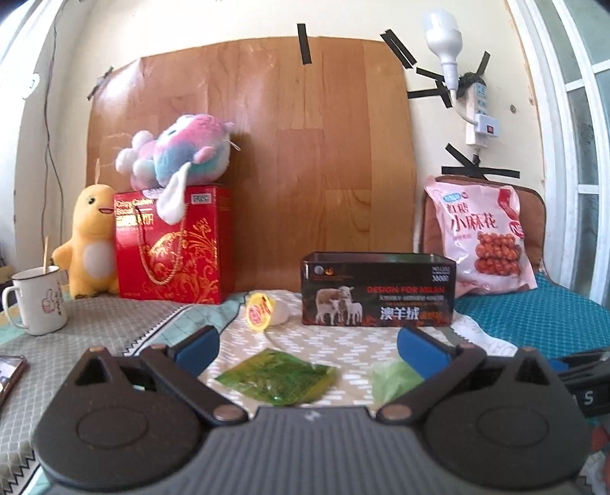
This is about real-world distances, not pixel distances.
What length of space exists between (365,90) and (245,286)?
46.1 centimetres

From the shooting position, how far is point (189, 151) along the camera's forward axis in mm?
375

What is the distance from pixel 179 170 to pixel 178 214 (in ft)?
0.227

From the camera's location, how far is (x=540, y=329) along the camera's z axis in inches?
10.97

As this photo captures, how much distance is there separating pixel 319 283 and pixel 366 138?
312 mm

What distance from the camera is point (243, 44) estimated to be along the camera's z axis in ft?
1.525

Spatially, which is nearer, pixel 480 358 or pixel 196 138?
pixel 480 358

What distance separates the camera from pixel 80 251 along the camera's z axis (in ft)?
1.280

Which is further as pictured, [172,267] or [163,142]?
[172,267]

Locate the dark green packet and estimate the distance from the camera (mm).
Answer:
[276, 377], 221 mm

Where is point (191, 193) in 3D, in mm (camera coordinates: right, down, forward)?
(-195, -110, 417)

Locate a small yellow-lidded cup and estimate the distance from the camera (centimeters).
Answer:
[263, 312], 33.6 centimeters

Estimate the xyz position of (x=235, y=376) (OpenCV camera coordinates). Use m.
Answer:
(-0.068, 0.101, 0.229)

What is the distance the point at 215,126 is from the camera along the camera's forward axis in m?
0.413

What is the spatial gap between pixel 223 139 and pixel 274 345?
1.118ft

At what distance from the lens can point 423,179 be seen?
0.530 m

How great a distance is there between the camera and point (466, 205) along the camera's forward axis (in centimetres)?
46.4

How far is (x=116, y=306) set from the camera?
1.232 ft

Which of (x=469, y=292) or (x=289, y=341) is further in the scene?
(x=469, y=292)
